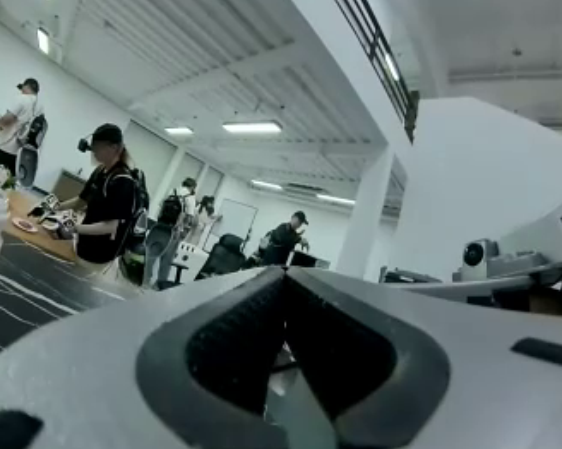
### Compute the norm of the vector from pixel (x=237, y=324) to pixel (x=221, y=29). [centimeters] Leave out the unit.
274

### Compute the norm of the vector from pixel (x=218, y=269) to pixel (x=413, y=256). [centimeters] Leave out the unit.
232

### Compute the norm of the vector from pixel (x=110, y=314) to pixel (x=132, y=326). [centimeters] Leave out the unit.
1

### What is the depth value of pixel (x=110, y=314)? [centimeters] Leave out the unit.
7

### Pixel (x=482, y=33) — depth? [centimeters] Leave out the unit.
285

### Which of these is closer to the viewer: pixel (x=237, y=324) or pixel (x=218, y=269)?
pixel (x=237, y=324)

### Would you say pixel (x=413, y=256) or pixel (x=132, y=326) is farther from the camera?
pixel (x=413, y=256)

